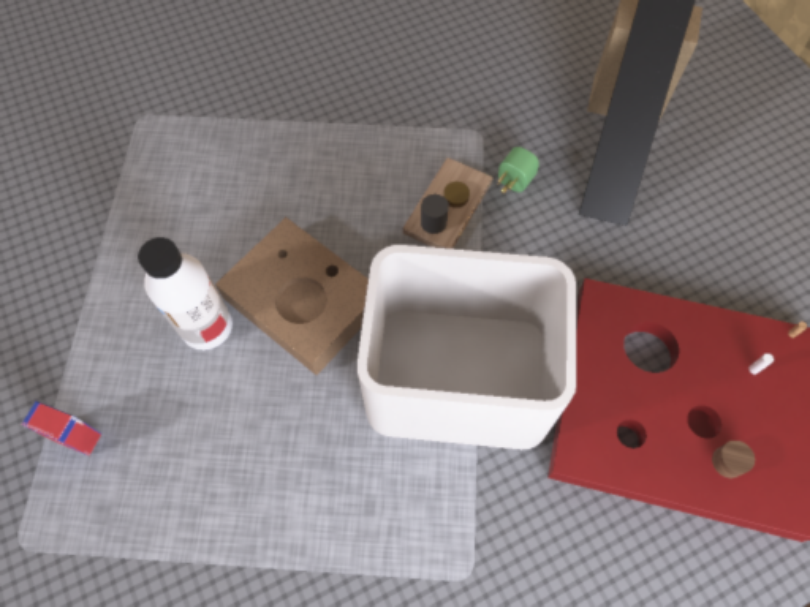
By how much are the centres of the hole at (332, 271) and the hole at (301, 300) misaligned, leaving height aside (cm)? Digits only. 4.0
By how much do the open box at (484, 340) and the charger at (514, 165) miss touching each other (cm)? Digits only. 12.8
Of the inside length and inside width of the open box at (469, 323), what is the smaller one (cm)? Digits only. 11.1
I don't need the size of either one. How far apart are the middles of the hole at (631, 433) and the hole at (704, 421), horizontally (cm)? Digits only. 6.4
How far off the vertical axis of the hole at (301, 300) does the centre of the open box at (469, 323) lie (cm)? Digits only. 15.6
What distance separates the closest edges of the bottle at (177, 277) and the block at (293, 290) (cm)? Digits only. 0.5
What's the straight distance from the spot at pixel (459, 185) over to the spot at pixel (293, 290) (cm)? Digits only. 19.7
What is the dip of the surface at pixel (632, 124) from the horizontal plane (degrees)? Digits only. 41
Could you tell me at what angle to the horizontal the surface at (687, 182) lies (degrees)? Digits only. 0
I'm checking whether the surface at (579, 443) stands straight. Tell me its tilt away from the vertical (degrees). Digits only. 90
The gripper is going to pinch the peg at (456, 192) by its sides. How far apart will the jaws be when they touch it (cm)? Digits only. 2.6
